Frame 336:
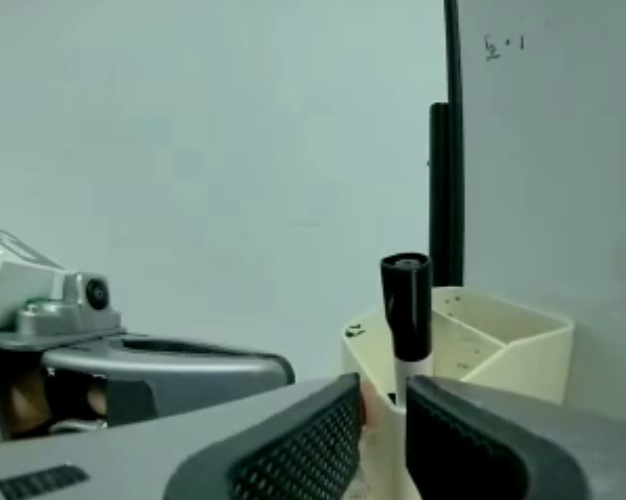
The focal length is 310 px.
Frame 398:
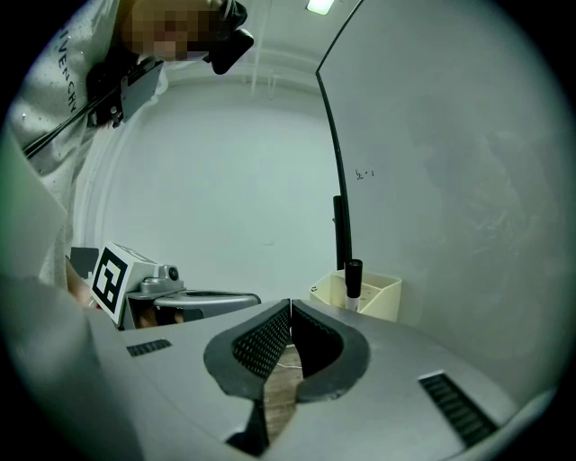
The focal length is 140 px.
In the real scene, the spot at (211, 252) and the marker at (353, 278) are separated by 84 cm, point to point.
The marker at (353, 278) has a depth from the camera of 13 cm.
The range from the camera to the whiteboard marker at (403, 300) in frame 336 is 11 cm.
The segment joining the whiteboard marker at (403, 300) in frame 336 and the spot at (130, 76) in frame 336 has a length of 82 cm.
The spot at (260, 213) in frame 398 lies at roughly 88 cm from the camera.
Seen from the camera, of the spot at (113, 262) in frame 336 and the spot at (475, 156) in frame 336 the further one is the spot at (113, 262) in frame 336.
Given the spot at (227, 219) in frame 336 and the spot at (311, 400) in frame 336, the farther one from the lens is the spot at (227, 219) in frame 336.
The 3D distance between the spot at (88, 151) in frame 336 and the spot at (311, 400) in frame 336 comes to 83 cm.
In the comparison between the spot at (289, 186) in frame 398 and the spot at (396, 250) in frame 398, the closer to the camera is the spot at (396, 250) in frame 398.
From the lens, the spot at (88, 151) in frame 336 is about 67 cm away.
